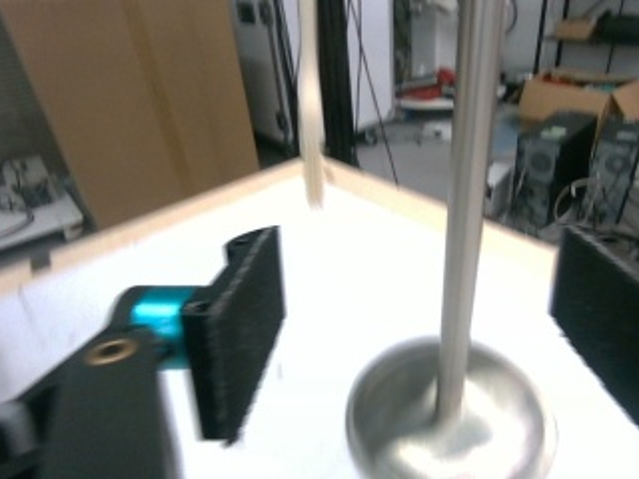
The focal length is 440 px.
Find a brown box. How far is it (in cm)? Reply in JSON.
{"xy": [130, 60], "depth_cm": 161.3}
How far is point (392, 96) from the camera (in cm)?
267.9
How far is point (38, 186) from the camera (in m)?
1.86
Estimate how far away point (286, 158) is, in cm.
236.3
